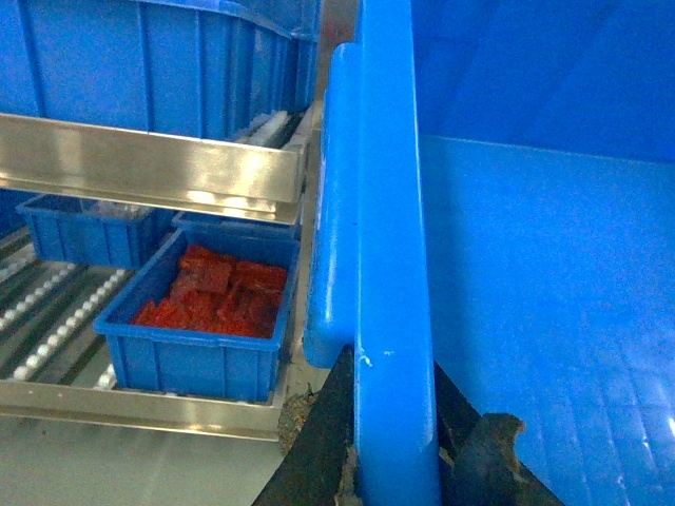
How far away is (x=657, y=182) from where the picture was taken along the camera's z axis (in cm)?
31.0

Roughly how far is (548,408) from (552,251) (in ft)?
0.343

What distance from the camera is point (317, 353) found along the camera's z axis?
89 mm

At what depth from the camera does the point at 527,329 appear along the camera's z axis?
10.31 inches

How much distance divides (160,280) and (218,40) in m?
0.623

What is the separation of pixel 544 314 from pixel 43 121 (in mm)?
573

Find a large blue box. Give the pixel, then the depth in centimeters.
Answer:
(159, 54), 46.6 centimeters

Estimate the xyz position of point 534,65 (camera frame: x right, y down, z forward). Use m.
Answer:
(0.112, -0.118, 0.252)

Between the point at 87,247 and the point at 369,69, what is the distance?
1320 millimetres

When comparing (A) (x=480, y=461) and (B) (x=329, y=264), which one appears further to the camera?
(B) (x=329, y=264)

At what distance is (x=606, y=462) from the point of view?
23.1 cm

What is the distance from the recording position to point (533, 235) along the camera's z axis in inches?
11.42

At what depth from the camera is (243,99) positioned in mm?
532

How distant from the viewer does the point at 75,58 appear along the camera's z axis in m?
0.467

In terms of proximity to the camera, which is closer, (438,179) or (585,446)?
(585,446)

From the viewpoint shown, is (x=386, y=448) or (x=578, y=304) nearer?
(x=386, y=448)

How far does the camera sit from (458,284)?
26.5cm

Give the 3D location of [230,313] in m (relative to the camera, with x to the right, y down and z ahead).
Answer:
(-0.283, 0.124, 1.036)
